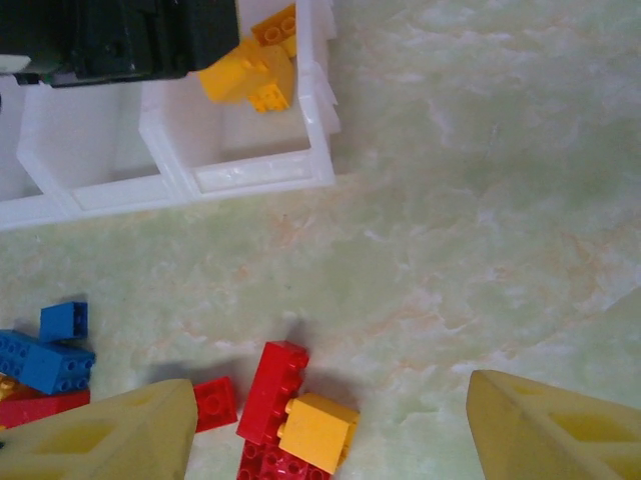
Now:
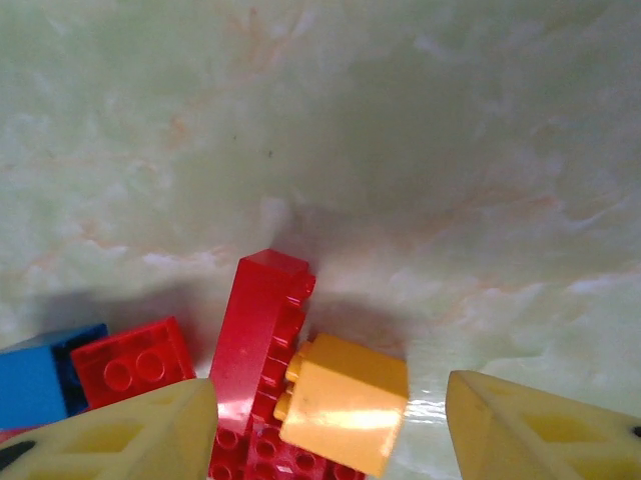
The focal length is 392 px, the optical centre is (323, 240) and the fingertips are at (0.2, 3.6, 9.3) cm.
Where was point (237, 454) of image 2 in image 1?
[256, 463]
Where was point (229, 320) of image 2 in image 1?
[257, 377]
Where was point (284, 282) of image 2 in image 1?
[287, 355]
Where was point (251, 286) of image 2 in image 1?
[269, 357]
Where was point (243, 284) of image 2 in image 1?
[265, 356]
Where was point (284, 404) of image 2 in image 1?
[282, 427]
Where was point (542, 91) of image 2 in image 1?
[429, 258]
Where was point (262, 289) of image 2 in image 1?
[275, 358]
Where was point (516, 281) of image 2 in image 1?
[421, 363]
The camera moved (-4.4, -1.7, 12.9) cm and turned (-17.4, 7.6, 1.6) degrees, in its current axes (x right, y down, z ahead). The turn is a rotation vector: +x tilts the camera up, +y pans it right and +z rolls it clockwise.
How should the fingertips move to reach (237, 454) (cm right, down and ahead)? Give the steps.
Same point in image 1: (256, 463)
Lens distortion: small
Corrected for the turn = (256, 463) rotated by (17.4, -7.6, -1.6) degrees = (216, 331)
Parallax in y = 331 - 454 = -123 px
Pixels from centre = 331 - 240 = 91 px
Depth = (focal length * move down - pixels from centre * move ahead) / parallax = (392 * (-1.7) - 91 * 12.9) / (-123) = (-666.4 - 1173.9) / (-123) = -1840.3 / (-123) = 15.0 cm
Right of the camera = (x - centre x) * depth / focal length = (237 - 323) * 15.0 / 392 = -3.3 cm
Down from the camera = (y - centre y) * depth / focal length = (454 - 240) * 15.0 / 392 = 8.2 cm
From the fingertips = (right, down, depth) - fingertips = (-3.3, 8.2, 15.0) - (0.2, 3.6, 9.3) = (-3.5, 4.6, 5.7) cm
Between the fingers? no
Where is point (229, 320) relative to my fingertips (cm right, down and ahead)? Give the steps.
Same point in image 1: (257, 377)
Lens distortion: small
Corrected for the turn = (257, 377) rotated by (17.4, -7.6, -1.6) degrees = (209, 257)
Parallax in y = 257 - 320 = -63 px
Pixels from centre = 257 - 240 = 17 px
Depth = (focal length * move down - pixels from centre * move ahead) / parallax = (392 * (-1.7) - 17 * 12.9) / (-63) = (-666.4 - 219.3) / (-63) = -885.7 / (-63) = 14.1 cm
Right of the camera = (x - centre x) * depth / focal length = (229 - 323) * 14.1 / 392 = -3.4 cm
Down from the camera = (y - centre y) * depth / focal length = (320 - 240) * 14.1 / 392 = 2.9 cm
From the fingertips = (right, down, depth) - fingertips = (-3.4, 2.9, 14.1) - (0.2, 3.6, 9.3) = (-3.6, -0.7, 4.8) cm
Between the fingers? no
